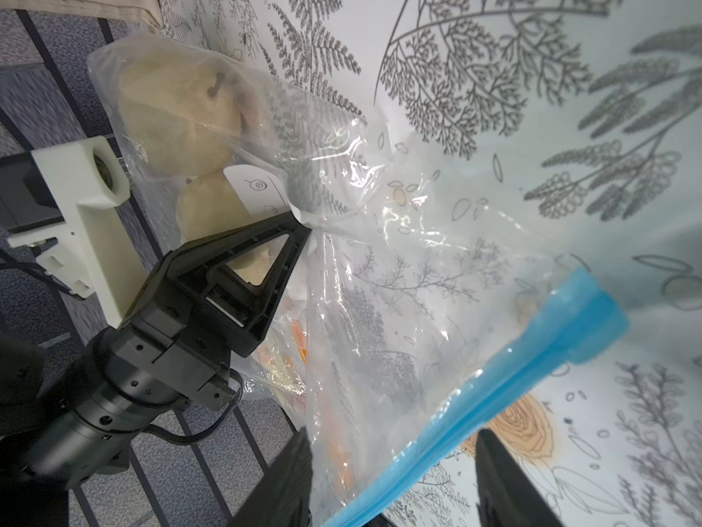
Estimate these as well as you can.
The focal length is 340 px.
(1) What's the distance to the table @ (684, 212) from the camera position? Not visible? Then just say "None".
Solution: 2.4 inches
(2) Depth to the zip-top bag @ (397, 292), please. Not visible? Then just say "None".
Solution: 6.7 inches
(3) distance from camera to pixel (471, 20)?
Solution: 3.3 inches
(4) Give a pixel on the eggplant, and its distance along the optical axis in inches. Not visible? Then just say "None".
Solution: None
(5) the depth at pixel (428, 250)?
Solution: 5.3 inches
